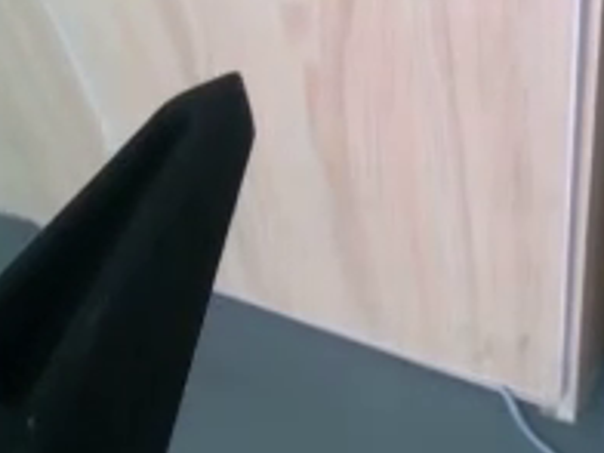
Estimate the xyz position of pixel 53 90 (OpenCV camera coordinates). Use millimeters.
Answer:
(-200, -114, 908)

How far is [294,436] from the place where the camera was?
3.425 ft

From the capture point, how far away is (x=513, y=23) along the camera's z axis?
23.21 inches

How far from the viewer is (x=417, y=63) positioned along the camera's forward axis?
2.152ft

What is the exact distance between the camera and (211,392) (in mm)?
1087

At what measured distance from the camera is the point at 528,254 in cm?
76.2

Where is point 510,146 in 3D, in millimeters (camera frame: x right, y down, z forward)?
(141, -53, 676)

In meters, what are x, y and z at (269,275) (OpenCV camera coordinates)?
(-0.025, 0.046, 0.978)

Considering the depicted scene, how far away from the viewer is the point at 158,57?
2.592 feet

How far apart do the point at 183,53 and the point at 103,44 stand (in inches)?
3.00

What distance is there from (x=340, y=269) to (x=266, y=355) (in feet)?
0.734

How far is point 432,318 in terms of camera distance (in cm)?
90.2

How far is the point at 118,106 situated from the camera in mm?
874

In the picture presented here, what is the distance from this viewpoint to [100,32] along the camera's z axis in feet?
2.636

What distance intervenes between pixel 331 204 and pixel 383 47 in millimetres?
203
